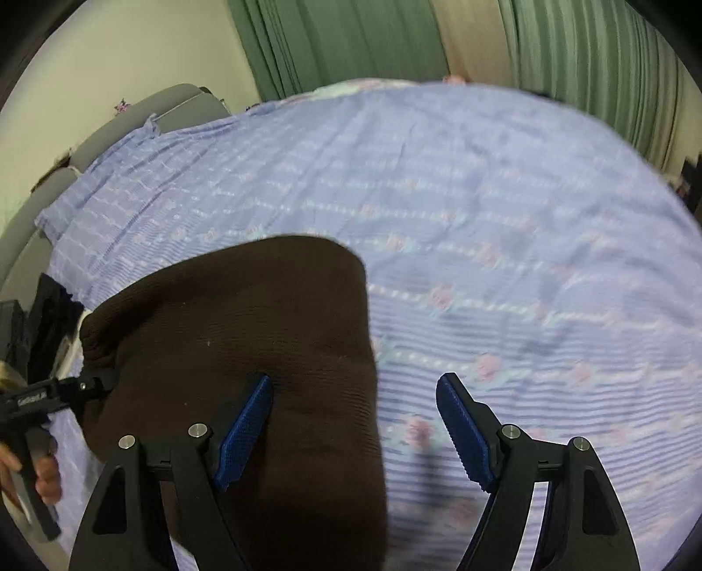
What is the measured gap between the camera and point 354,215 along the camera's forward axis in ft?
0.964

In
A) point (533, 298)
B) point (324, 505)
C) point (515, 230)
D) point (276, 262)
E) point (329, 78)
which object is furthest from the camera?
point (329, 78)

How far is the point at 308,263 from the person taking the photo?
0.176m

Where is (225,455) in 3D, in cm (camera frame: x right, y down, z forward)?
(-3.8, 4.5, 6.3)

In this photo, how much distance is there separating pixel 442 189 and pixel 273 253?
22.8cm

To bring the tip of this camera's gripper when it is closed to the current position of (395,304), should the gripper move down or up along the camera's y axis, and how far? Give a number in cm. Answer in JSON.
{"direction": "up", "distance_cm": 3.4}

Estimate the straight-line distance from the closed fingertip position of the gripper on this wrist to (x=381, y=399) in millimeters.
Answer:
61

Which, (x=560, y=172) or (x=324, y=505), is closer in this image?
(x=324, y=505)

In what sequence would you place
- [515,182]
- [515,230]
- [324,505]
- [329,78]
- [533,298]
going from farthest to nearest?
[329,78], [515,182], [515,230], [533,298], [324,505]

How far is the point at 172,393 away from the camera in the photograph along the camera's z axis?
0.140m

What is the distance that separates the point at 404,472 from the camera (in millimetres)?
146

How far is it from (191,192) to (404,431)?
603mm

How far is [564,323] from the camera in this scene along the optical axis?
17.8 centimetres

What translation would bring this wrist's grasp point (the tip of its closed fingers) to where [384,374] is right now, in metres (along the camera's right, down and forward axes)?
(0.020, 0.016, 0.060)

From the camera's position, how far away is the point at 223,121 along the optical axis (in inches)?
35.05

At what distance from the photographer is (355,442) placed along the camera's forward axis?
115 millimetres

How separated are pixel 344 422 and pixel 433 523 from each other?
0.316 feet

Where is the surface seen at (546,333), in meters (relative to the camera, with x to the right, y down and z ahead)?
(0.155, 0.025, 0.178)

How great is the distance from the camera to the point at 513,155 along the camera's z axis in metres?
0.341

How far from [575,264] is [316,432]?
277mm

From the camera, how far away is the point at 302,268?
17.3 centimetres

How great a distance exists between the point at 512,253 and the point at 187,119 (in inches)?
59.61

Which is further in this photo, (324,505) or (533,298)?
(533,298)

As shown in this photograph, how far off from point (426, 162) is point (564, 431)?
0.364m

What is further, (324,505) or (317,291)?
(317,291)

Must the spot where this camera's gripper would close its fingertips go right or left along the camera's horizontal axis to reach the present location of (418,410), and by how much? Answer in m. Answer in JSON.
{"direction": "right", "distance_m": 0.042}

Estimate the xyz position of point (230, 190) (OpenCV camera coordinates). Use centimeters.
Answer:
(-22.0, -19.7, 41.4)
